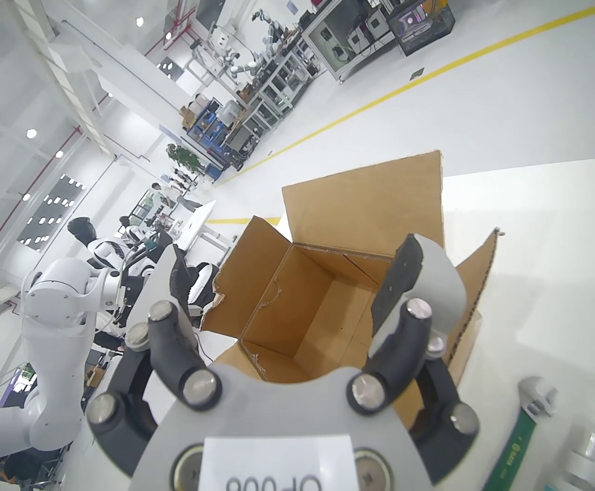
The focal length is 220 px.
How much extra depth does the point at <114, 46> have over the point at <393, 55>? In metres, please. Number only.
1.74

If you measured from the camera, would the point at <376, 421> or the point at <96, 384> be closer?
point at <376, 421>

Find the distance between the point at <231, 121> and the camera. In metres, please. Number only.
5.12

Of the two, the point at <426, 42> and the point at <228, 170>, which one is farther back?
point at <228, 170>

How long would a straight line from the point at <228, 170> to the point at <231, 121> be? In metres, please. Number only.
1.26

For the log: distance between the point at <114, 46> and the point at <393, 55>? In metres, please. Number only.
5.54

